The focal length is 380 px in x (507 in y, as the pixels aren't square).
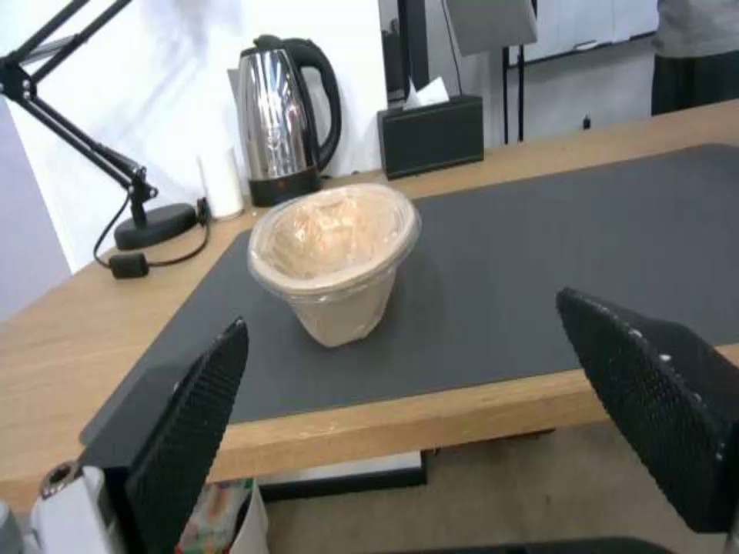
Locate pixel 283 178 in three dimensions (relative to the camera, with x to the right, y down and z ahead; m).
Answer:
(-0.180, -0.160, 0.773)

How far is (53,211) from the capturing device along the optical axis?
0.987 metres

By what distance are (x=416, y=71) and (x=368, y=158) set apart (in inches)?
9.27

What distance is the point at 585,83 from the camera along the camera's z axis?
2.648 metres

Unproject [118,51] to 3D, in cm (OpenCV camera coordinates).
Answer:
(-60.7, -41.7, 88.4)

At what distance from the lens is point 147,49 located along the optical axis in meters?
0.876

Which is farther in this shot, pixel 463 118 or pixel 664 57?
pixel 664 57

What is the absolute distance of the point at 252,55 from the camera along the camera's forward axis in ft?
2.419

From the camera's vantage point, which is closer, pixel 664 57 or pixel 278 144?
pixel 278 144

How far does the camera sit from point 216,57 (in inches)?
34.07

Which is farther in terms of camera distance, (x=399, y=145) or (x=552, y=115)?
(x=552, y=115)

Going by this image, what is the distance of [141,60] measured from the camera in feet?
2.900

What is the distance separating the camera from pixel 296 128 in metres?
0.776

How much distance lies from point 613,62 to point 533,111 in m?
0.573

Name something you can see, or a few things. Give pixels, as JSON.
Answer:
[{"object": "beige paper-pulp bowl", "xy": [336, 257]}]

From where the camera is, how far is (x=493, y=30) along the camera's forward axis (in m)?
1.855

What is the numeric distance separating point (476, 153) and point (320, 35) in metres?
0.394

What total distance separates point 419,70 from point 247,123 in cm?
45.6
